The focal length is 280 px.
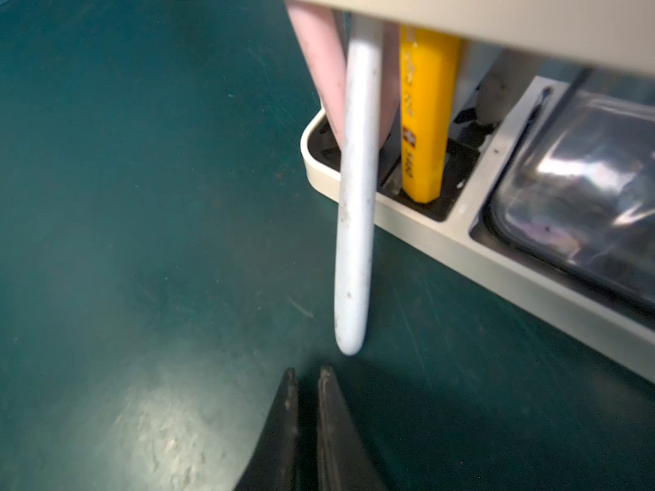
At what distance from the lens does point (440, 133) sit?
81mm

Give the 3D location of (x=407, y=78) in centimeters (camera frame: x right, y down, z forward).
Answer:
(1.9, -3.8, 6.8)

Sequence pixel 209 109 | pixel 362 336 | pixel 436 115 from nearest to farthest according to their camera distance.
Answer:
pixel 436 115, pixel 362 336, pixel 209 109

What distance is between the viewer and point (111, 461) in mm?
98

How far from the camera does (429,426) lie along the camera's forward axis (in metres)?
0.095

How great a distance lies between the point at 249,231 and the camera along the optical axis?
0.420 ft

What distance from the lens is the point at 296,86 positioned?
161 mm

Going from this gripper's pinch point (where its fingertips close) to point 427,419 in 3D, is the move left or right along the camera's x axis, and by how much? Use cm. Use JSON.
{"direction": "right", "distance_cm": 4.0}

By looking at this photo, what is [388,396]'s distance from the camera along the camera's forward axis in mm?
99

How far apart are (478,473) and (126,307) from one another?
14.5 centimetres

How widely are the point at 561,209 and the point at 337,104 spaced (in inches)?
3.13

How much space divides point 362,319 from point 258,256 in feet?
0.179

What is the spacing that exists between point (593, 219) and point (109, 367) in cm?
18.4

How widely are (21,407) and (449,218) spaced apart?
18.7cm

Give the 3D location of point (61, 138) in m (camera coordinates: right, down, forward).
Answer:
(-0.186, -0.069, 0.171)

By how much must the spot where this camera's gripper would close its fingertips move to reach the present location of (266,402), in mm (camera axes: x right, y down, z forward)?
(-14, 8, 4)

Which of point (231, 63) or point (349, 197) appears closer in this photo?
point (349, 197)

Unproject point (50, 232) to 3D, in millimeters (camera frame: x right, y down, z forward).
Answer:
(-157, -7, 141)

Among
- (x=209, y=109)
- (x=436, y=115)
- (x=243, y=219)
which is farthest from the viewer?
(x=209, y=109)

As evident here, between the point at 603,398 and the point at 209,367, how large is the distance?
131 mm

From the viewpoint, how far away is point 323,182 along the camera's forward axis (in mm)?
121

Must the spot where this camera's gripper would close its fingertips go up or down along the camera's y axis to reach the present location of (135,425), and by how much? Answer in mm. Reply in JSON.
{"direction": "down", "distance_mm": 19}

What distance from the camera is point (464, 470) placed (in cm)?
9.0

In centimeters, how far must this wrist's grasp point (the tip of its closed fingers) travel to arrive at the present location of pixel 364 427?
2.3

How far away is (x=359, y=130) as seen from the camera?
0.074 meters

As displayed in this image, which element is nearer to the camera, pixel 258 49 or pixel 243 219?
pixel 243 219
